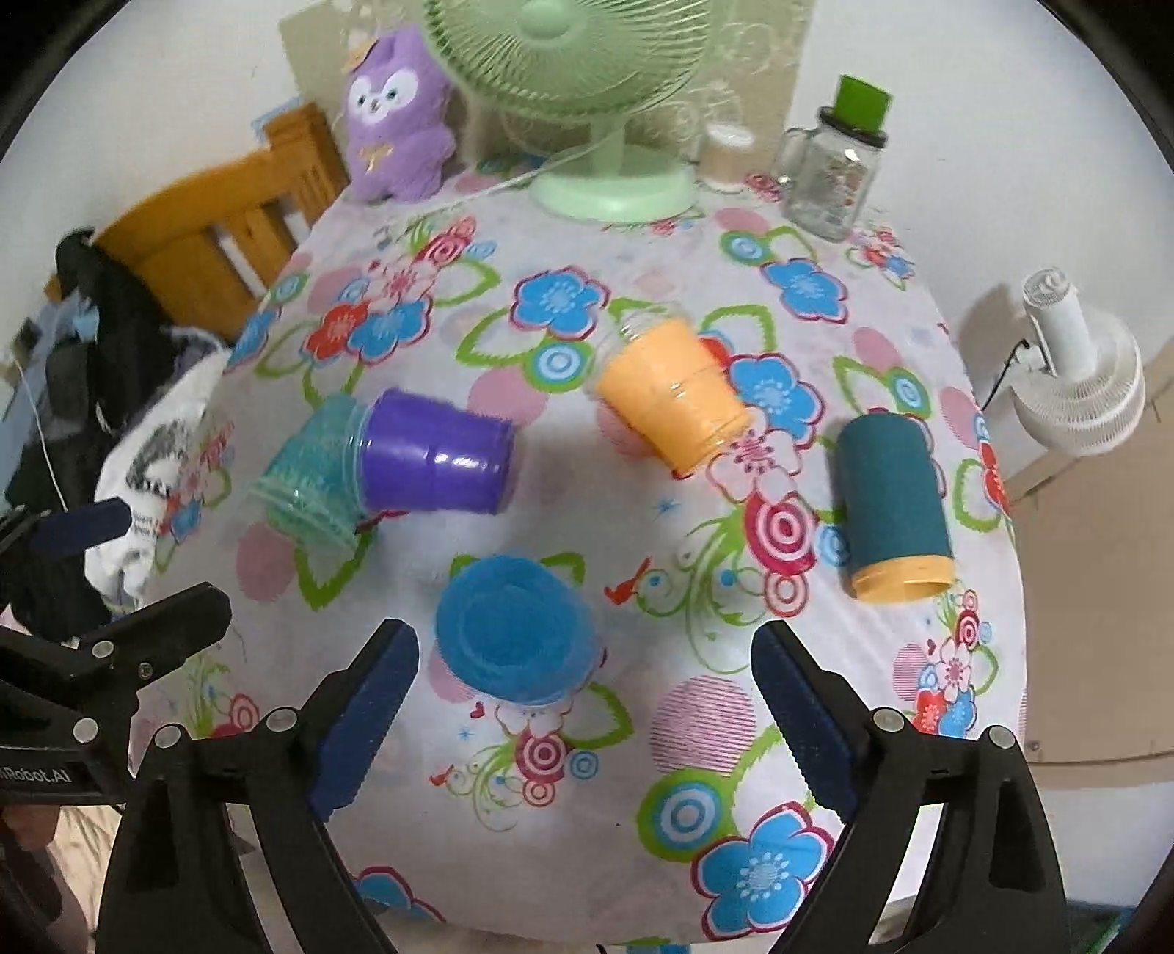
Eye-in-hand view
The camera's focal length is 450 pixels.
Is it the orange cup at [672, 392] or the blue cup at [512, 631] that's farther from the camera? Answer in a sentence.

Comparing how far the orange cup at [672, 392] and the blue cup at [512, 631] are from the camera, the farther is the orange cup.

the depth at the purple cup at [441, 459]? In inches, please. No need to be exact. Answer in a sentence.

The range from the camera to the purple cup at [441, 459] is 8 in.

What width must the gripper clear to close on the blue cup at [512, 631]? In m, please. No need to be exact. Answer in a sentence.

The width of the blue cup at [512, 631] is 0.07 m.

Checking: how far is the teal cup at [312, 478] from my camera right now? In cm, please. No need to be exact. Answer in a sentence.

The depth of the teal cup at [312, 478] is 20 cm.

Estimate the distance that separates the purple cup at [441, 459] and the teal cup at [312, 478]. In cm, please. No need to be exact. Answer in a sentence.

The teal cup at [312, 478] lies at a distance from the purple cup at [441, 459] of about 7 cm.

